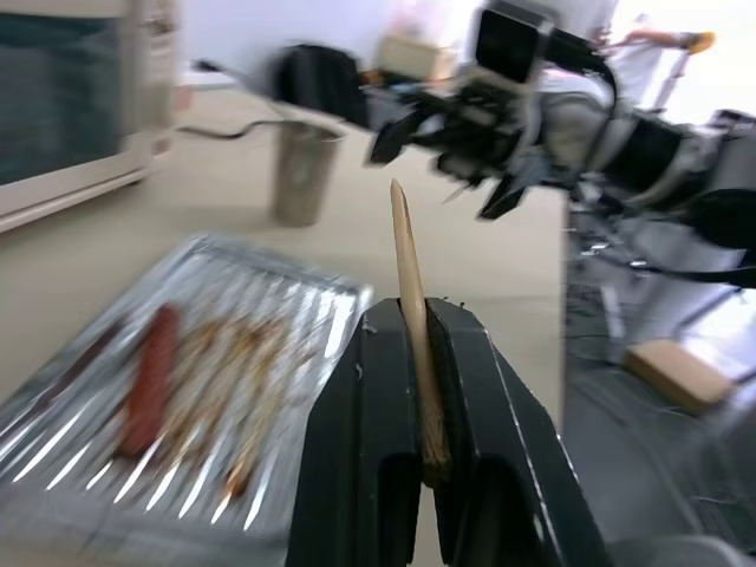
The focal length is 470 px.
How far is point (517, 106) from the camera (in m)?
0.30
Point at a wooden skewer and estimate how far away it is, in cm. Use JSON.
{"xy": [437, 460], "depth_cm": 6.4}
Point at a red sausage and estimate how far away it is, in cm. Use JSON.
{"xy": [148, 398], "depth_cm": 20.6}
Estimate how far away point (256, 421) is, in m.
0.22
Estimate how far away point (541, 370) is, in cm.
32.2
